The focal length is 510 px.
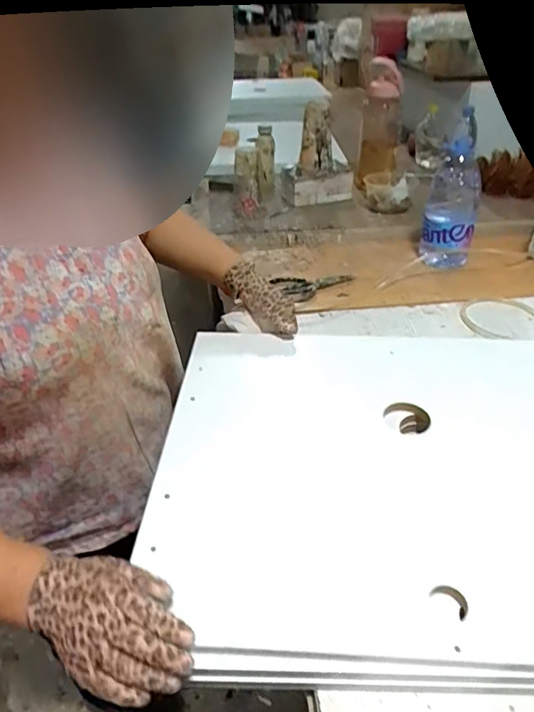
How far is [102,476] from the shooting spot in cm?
64.4

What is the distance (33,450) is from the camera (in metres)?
0.578

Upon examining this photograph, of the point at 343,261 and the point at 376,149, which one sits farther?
the point at 376,149

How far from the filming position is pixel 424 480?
2.011 feet

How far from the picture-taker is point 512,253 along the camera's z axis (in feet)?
3.701

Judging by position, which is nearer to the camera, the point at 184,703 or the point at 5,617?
the point at 5,617

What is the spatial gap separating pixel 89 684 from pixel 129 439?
0.938 feet

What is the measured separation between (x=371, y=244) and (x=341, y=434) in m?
0.666

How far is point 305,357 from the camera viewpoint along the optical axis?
766 millimetres

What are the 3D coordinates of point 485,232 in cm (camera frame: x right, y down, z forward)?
(51.6, -29.3, 120.3)

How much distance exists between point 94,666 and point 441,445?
1.450ft

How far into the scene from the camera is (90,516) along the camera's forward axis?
67.5 centimetres

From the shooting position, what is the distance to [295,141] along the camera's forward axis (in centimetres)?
112.3

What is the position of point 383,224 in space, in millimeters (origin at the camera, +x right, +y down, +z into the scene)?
(285, -320, 1243)

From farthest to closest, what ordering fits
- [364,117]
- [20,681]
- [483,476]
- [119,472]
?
[364,117]
[20,681]
[119,472]
[483,476]

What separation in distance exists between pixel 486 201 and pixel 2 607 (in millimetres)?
1421

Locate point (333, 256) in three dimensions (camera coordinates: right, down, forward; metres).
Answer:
(0.149, -0.224, 1.143)

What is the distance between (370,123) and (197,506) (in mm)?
1262

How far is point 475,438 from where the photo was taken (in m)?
0.627

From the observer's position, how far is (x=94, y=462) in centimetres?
62.5

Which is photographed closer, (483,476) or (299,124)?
(483,476)

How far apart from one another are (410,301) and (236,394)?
46.6cm

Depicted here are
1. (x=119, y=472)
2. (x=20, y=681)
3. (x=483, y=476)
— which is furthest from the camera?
(x=20, y=681)
